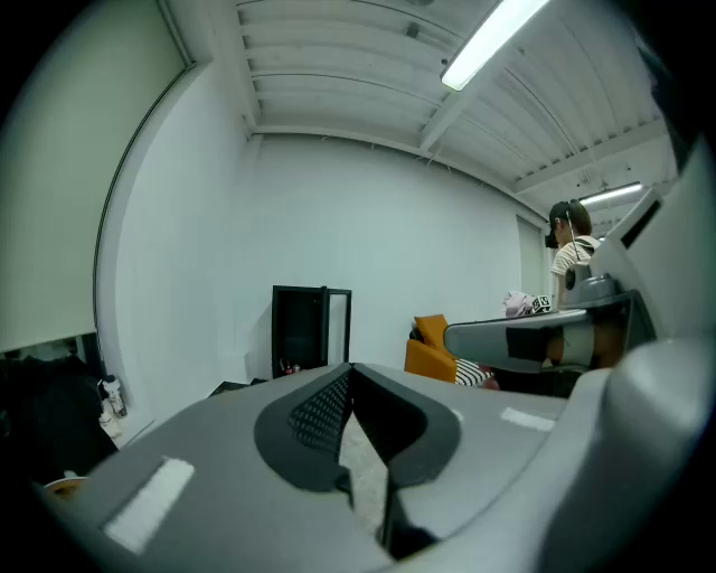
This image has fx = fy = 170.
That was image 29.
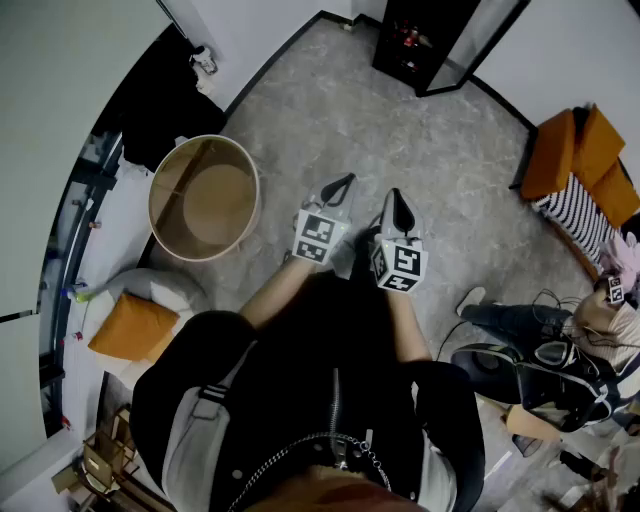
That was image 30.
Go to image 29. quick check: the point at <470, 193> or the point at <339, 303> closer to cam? the point at <339, 303>
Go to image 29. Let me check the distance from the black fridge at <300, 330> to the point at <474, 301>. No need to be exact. ~2.1 m
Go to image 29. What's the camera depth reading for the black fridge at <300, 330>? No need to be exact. ~1.4 m
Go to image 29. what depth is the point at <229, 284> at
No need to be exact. ~1.4 m
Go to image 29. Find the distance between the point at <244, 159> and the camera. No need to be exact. ~1.4 m
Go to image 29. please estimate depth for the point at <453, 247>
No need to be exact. ~1.9 m
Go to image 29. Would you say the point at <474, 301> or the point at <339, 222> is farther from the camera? the point at <474, 301>
